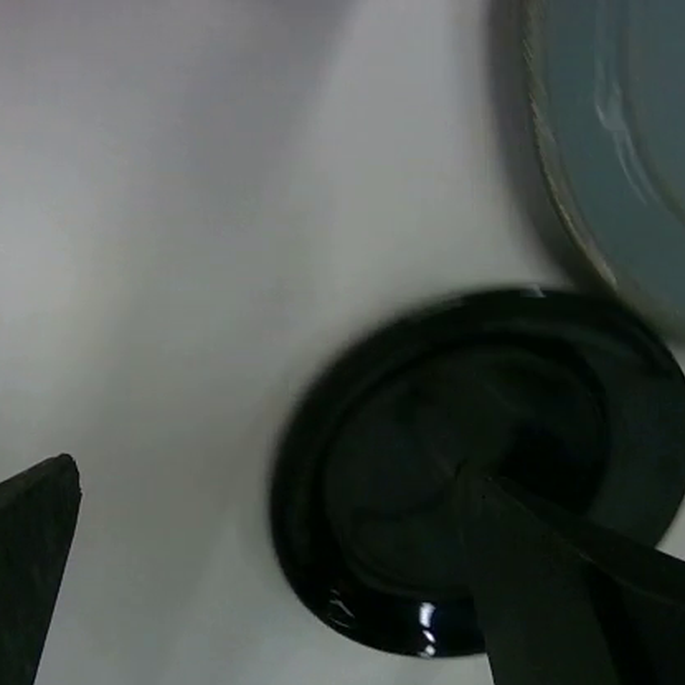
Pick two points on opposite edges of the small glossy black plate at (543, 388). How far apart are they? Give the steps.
Real size ≈ 14.7 cm
Edge pixels: (287, 578), (664, 347)
Size in the image = √((664 − 287)² + (578 − 347)²) = 442 px
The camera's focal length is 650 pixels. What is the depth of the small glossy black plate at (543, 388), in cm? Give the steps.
Depth = focal length × real size / size in the image = 650 × 14.7 / 442 = 21.6 cm
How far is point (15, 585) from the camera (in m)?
0.12
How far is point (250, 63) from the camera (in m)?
0.17
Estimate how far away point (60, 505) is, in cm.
13.7
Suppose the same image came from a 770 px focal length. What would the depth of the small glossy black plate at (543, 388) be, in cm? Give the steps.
Depth = focal length × real size / size in the image = 770 × 14.7 / 442 = 25.6 cm
